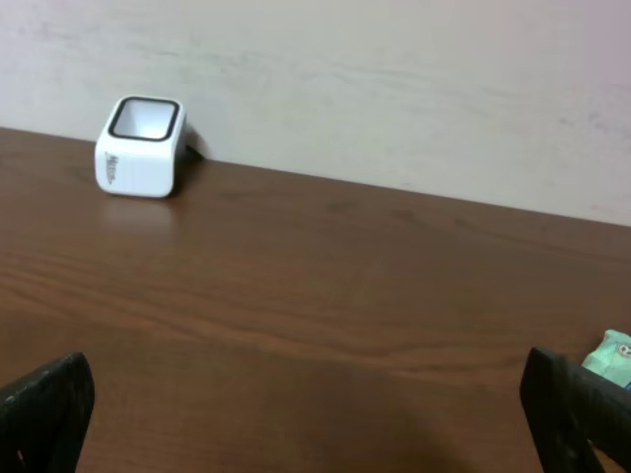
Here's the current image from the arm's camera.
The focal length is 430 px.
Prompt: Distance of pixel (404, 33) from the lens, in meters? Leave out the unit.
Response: 0.526

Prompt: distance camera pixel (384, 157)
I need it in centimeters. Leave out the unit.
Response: 60.9

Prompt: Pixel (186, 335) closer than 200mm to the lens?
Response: Nope

